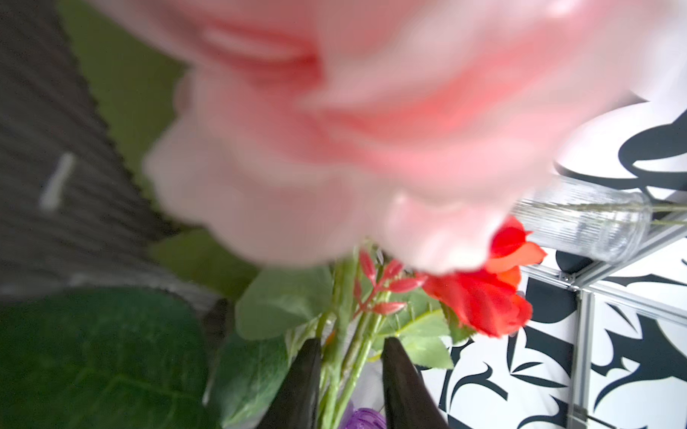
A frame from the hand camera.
depth reading for the point at (387, 356):
8 cm
depth reading for the point at (535, 353):
74 cm
depth reading for the point at (590, 383):
68 cm
depth reading for the point at (614, 309):
73 cm
depth reading for the point at (550, 266):
79 cm
depth reading for the point at (286, 412):
6 cm
the point at (644, 208) camera range:
21 cm
